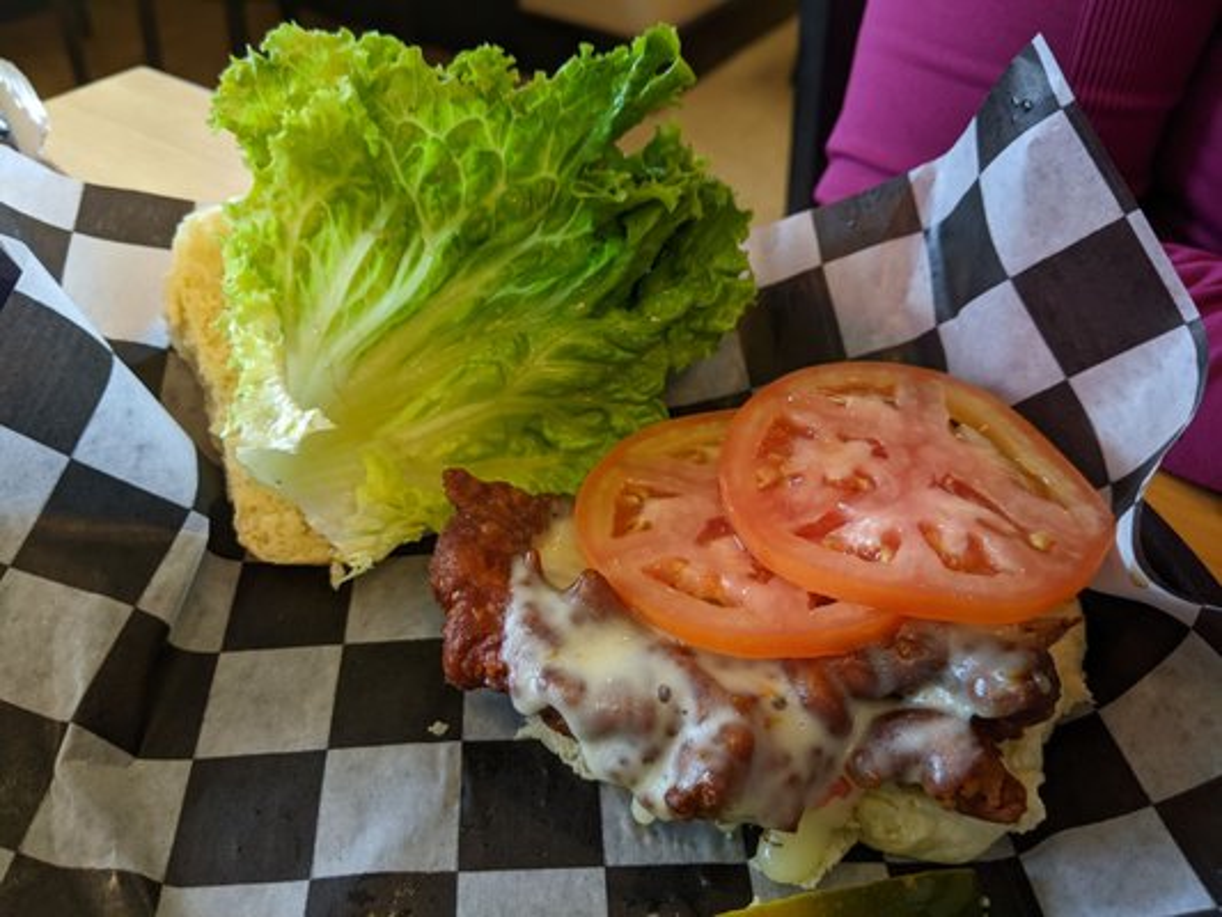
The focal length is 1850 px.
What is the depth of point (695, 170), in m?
0.391
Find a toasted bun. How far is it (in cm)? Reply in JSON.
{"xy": [216, 381], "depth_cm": 41.0}
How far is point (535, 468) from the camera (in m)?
0.401
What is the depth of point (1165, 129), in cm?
44.1
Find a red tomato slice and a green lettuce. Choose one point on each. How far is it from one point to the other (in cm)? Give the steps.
Red tomato slice: at (909, 496), depth ≈ 35.3 cm
Green lettuce: at (457, 269), depth ≈ 37.7 cm
Difference across the image ≈ 10.0 cm
Depth difference = 37.7 - 35.3 = 2.4 cm
Straight-line distance = √(difference across the image² + depth difference²) = √(10.0² + 2.4²) = 10.3 cm
